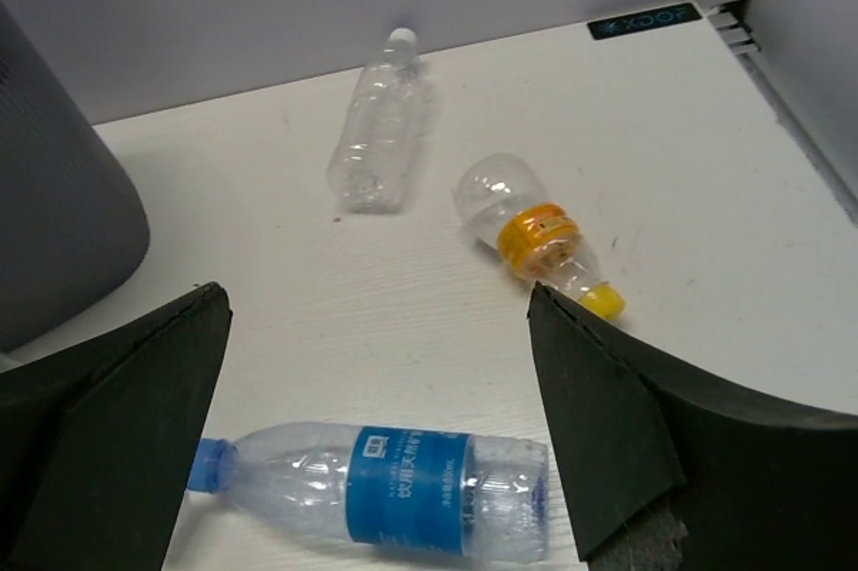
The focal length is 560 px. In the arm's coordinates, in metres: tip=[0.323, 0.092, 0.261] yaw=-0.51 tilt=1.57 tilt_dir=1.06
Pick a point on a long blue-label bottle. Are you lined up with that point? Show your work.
Long blue-label bottle: at (409, 493)
Where the gripper would land if lowered straight down: (470, 489)
Offset right in the picture ≈ -0.033 m
Offset up in the picture ≈ 0.000 m
Picture right, in the arm's axes = (cos(yaw), sin(yaw)) = (cos(-0.51), sin(-0.51)) = (0.873, -0.488)
Picture up, in the arm's axes = (-sin(yaw), cos(yaw)) = (0.488, 0.873)
Move = offset right × picture right + offset up × picture up = -0.033 × (0.873, -0.488) + 0.000 × (0.488, 0.873) = (-0.029, 0.016) m
Target = tip + move = (0.323, 0.092) + (-0.029, 0.016) = (0.294, 0.108) m
Distance to move = √((-0.029)² + 0.016²) = 0.033 m
Lined up (within 0.02 m)? 0.033 ≥ 0.02, so no
